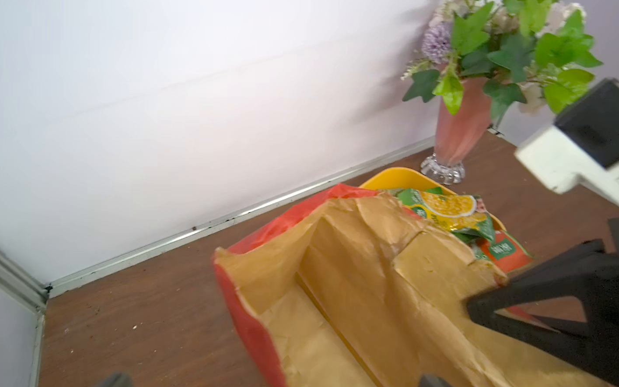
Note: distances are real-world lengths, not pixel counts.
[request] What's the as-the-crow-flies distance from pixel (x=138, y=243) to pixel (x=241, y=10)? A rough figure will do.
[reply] I get 47 cm.
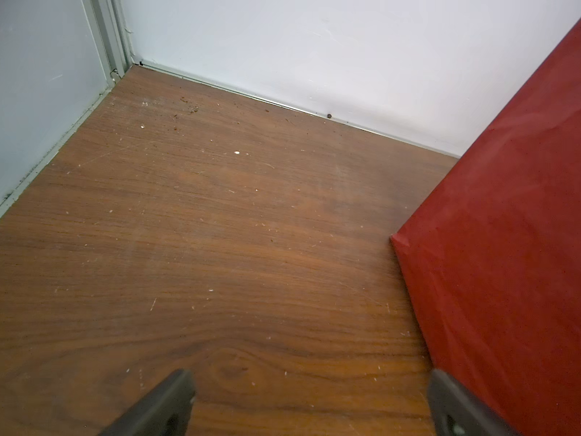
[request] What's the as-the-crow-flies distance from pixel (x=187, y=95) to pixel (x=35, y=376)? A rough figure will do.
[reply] I get 34 cm.
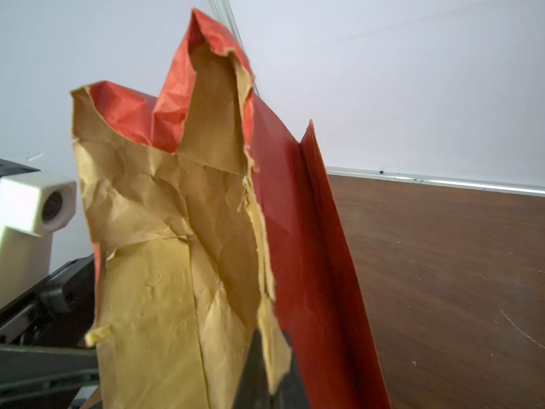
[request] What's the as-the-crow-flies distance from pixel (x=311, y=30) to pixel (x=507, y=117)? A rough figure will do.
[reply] I get 38 cm.
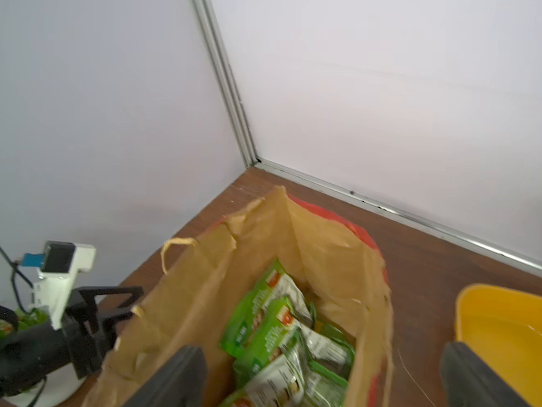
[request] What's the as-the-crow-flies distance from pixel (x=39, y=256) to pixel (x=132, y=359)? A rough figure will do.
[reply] I get 19 cm.
